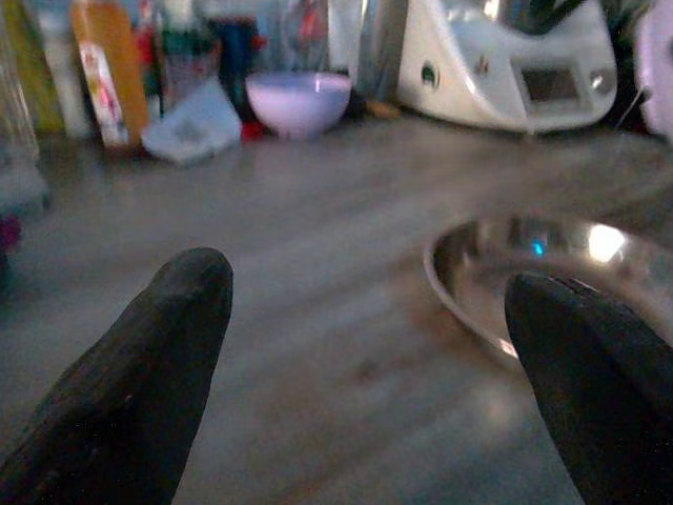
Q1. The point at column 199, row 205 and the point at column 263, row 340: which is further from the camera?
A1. The point at column 199, row 205

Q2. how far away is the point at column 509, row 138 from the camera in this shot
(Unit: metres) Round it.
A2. 0.58 meters

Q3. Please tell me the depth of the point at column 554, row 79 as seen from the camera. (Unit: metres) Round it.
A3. 0.58 meters

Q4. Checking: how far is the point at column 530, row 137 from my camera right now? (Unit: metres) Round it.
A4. 0.59 meters

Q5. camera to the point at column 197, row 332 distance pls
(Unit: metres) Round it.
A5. 0.08 meters

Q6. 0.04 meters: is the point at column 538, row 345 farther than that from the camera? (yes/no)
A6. Yes

